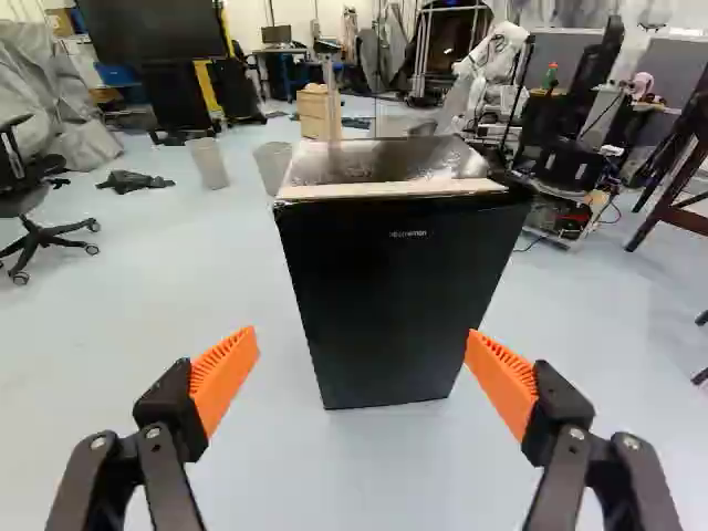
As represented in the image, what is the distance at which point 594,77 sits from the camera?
1.873 meters

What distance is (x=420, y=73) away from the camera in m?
5.008

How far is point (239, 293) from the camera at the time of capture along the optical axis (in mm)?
1437

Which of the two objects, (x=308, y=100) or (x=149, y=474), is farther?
(x=308, y=100)

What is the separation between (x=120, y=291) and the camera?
1472 millimetres

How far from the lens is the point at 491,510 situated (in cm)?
74.6

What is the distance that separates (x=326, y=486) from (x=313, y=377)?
0.363 m

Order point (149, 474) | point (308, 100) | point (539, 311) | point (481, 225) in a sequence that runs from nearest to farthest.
1. point (149, 474)
2. point (481, 225)
3. point (539, 311)
4. point (308, 100)

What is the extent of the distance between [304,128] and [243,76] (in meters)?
1.605

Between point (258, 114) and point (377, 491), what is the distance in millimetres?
5537

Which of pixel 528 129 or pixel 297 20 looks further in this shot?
pixel 297 20

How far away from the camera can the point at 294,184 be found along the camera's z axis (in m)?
0.527

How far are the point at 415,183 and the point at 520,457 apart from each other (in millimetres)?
935

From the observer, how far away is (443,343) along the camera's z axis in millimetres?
750

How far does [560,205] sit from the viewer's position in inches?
62.82

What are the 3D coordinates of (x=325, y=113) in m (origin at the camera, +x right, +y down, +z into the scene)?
(-0.500, -2.051, 3.298)

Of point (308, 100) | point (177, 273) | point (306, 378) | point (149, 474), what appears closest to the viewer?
point (149, 474)

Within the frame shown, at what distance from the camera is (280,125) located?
4645mm

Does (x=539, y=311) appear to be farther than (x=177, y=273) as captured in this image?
No

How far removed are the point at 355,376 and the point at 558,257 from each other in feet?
5.232

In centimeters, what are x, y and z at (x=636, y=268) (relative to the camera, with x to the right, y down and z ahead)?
(167.6, -5.3, 159.9)

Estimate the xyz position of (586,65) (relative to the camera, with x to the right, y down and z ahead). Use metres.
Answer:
(1.643, -1.569, 1.893)

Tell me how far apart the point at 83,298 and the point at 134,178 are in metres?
1.701
